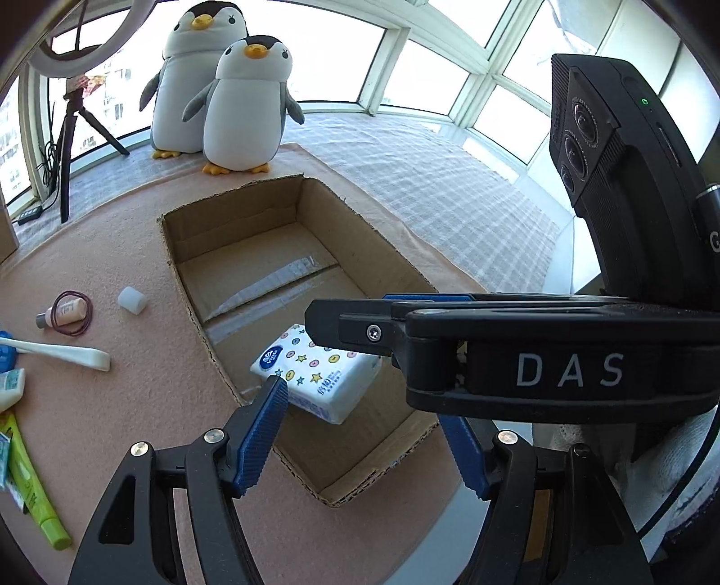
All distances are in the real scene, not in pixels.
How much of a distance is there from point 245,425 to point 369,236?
8.36 inches

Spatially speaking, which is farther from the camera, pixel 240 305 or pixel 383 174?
pixel 383 174

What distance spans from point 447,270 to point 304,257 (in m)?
0.19

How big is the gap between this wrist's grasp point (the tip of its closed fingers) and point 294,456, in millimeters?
100

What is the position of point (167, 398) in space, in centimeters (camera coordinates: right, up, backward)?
(-15.2, -7.2, -16.9)

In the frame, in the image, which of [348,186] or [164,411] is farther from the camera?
[348,186]

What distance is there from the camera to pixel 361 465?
0.579 feet

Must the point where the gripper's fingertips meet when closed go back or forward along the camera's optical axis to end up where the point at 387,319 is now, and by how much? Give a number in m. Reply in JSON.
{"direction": "back", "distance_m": 0.045}

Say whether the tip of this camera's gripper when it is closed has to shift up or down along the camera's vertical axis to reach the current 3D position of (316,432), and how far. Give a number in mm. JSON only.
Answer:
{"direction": "down", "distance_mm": 60}

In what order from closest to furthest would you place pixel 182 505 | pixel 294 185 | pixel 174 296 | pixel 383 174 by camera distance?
pixel 182 505 → pixel 174 296 → pixel 294 185 → pixel 383 174

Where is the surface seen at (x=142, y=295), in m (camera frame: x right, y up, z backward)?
(-0.200, 0.010, -0.195)

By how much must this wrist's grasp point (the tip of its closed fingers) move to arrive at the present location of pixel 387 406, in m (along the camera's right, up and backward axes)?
(0.022, -0.049, -0.091)

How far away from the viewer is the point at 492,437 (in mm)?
74

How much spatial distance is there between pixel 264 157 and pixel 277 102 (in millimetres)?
87

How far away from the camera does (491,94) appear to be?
1.01 metres

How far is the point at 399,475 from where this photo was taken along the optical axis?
0.635 feet

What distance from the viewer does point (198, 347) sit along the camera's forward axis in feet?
0.66

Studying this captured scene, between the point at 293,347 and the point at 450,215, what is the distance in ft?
1.33

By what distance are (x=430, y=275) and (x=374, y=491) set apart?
0.26 metres

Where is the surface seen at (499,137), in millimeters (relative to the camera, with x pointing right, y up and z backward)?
(731, 898, -1141)

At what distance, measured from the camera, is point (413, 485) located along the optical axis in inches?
7.53

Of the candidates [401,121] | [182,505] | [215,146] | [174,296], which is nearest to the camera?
[182,505]

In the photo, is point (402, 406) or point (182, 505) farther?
point (402, 406)

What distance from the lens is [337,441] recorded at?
193 mm

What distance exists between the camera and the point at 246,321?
22.7 cm

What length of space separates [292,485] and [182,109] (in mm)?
501

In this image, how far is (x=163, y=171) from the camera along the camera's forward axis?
315 millimetres
